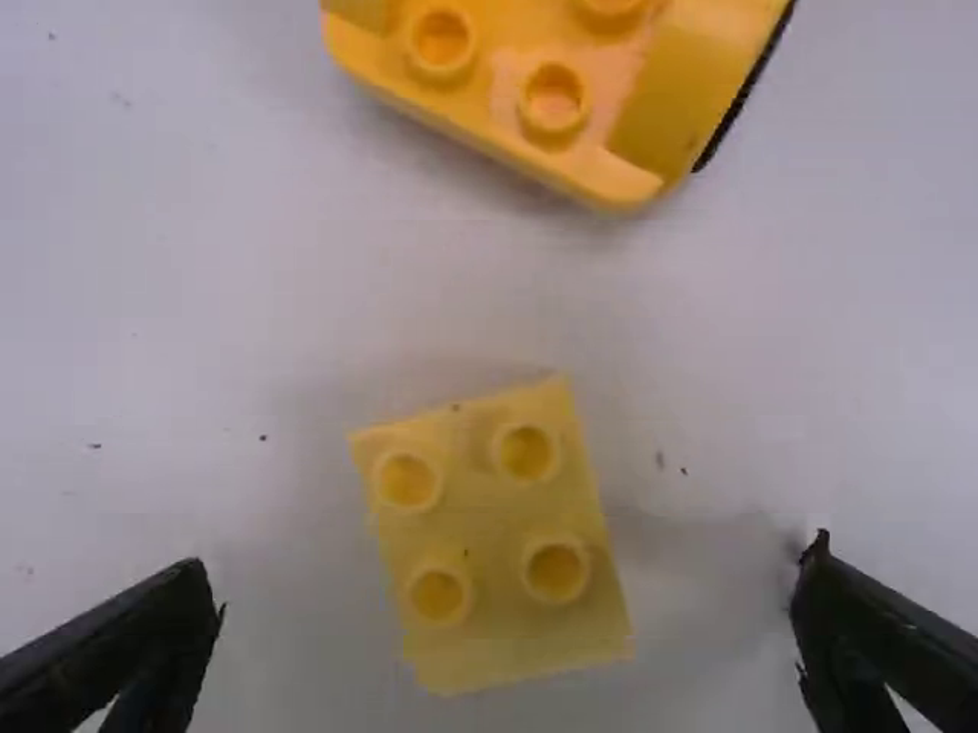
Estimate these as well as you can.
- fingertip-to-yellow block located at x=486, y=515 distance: 2 centimetres.
